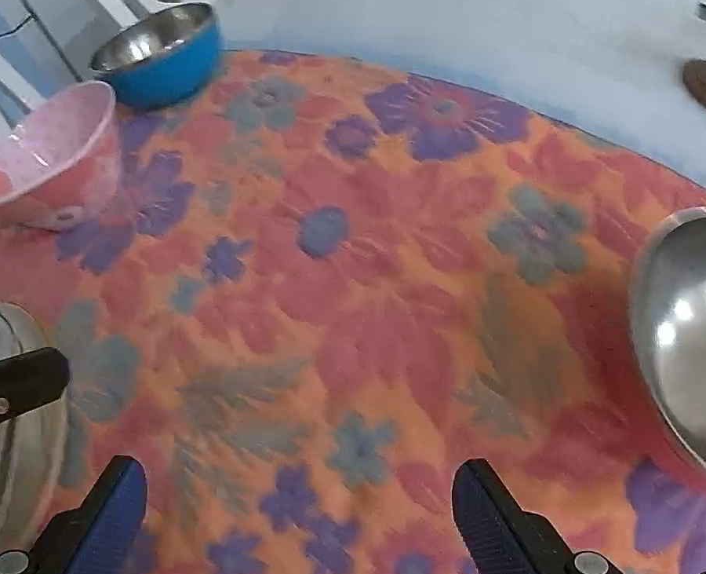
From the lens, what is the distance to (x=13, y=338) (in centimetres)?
22.5

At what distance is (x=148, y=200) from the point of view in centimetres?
32.6

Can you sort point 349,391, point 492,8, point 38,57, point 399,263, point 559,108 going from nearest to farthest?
1. point 349,391
2. point 399,263
3. point 559,108
4. point 492,8
5. point 38,57

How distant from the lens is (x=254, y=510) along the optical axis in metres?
0.204

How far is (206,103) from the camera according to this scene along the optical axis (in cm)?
37.8

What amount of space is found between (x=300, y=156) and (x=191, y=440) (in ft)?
0.640

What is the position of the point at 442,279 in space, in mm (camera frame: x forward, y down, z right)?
(252, -4, 47)

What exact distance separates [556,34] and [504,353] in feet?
1.060

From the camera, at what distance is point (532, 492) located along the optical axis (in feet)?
0.628

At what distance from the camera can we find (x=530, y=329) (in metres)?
0.230

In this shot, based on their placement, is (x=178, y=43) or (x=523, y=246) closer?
(x=523, y=246)

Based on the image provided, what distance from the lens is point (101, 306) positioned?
0.282 meters

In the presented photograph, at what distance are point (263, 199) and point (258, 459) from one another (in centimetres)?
16.4

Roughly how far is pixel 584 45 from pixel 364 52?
0.655 feet

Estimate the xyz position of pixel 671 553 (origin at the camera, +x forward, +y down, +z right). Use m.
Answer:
(0.162, 0.114, 0.152)

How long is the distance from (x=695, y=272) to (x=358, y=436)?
0.586 feet

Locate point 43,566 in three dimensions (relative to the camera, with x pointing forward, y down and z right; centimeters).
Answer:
(6.1, 4.8, -5.3)

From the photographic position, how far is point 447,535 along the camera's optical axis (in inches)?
7.40

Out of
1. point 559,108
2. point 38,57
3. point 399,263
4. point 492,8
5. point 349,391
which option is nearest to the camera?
point 349,391

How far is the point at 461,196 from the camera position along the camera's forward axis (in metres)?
0.278

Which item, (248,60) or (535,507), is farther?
(248,60)

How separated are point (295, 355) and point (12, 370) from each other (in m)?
0.143

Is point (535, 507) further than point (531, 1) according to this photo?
No
